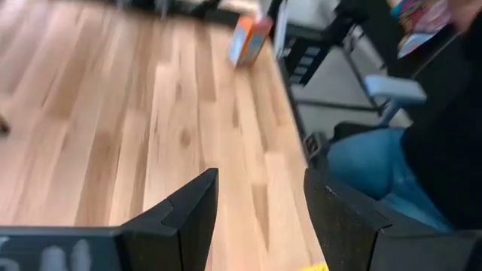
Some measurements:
**What does the orange box measure lengthwise (metres)? Reply in plain English.**
around 0.119 m

**Give your best guess for how wide the orange box is. I need it in metres. Reply in plain English.**
About 0.076 m across.

